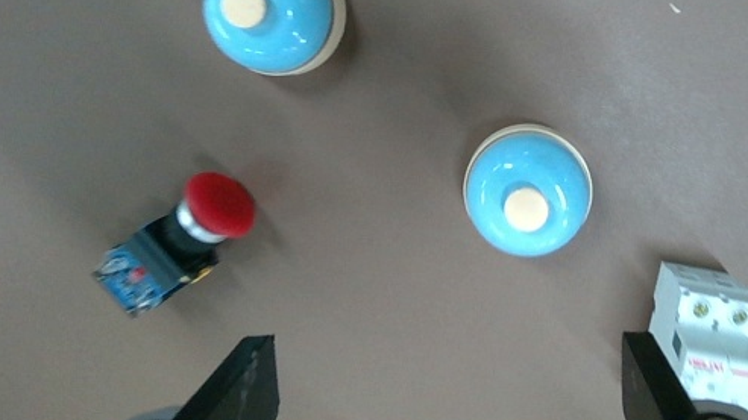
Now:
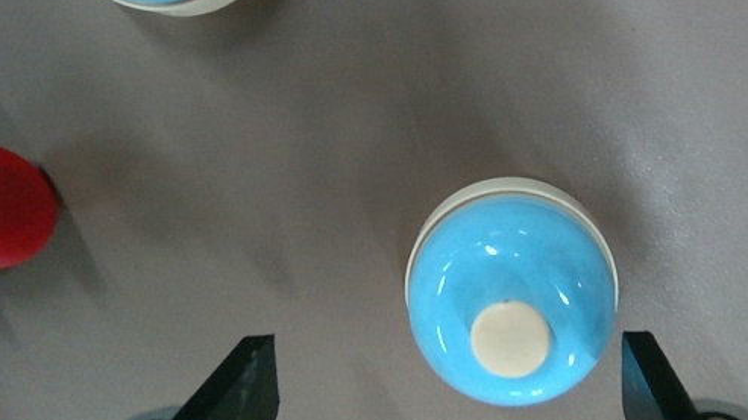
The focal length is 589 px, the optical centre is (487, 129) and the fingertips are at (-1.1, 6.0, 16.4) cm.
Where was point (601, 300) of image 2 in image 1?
[575, 180]
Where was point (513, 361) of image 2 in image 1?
[531, 221]
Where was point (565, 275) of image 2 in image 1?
[550, 169]
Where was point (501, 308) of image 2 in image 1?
[517, 193]
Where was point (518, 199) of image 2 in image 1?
[518, 135]
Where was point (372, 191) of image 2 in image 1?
[434, 151]
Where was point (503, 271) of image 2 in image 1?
[515, 174]
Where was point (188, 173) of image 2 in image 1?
[324, 165]
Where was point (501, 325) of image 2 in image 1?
[519, 203]
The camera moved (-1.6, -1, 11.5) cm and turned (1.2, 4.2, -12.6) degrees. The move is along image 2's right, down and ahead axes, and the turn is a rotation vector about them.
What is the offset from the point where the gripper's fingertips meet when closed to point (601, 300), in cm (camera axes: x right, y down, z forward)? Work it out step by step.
Match in image 1: (575, 180)
Lens distortion: small
With the camera's turn undone = (575, 180) rotated by (-1.2, -4.2, 12.6) degrees = (517, 205)
Parallax in y = 205 − 300 = -95 px
Pixels from centre = 205 − 129 = 76 px
Depth = (focal length × move down − pixels from centre × move ahead) / parallax = (589 × (-1) − 76 × 11.5) / (-95) = (-589 − 874) / (-95) = -1463 / (-95) = 15.4 cm
Right of the camera = (x − centre x) × depth / focal length = (601 − 487) × 15.4 / 589 = 3.0 cm
Down from the camera = (y − centre y) × depth / focal length = (300 − 129) × 15.4 / 589 = 4.5 cm
From the fingertips = (right, down, depth) − fingertips = (3.0, 4.5, 15.4) − (-1.1, 6.0, 16.4) = (4.1, -1.5, -1.0) cm
Between the fingers? maybe
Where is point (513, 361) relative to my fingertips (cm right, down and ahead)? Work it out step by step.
Match in image 1: (531, 221)
Lens distortion: small
With the camera's turn undone = (531, 221) rotated by (-1.2, -4.2, 12.6) degrees = (466, 236)
Parallax in y = 236 − 361 = -125 px
Pixels from centre = 236 − 129 = 107 px
Depth = (focal length × move down − pixels from centre × move ahead) / parallax = (589 × (-1) − 107 × 11.5) / (-125) = (-589 − 1230.5) / (-125) = -1819.5 / (-125) = 14.6 cm
Right of the camera = (x − centre x) × depth / focal length = (513 − 487) × 14.6 / 589 = 0.6 cm
Down from the camera = (y − centre y) × depth / focal length = (361 − 129) × 14.6 / 589 = 5.8 cm
From the fingertips = (right, down, depth) − fingertips = (0.6, 5.8, 14.6) − (-1.1, 6.0, 16.4) = (1.7, -0.2, -1.8) cm
Between the fingers? yes
